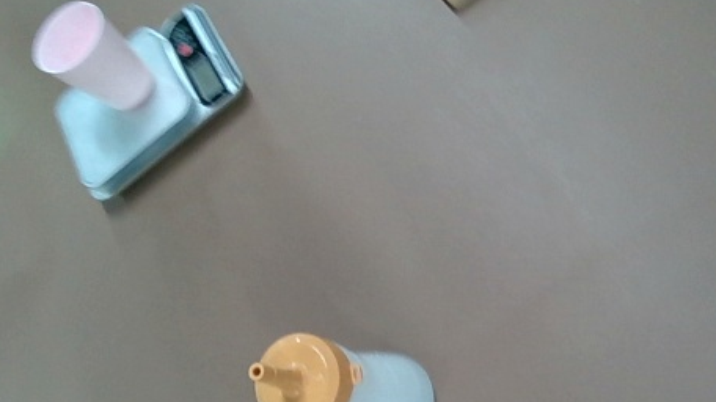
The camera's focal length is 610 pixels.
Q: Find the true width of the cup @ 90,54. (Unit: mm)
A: 67 mm
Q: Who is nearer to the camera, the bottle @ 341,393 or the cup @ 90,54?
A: The bottle
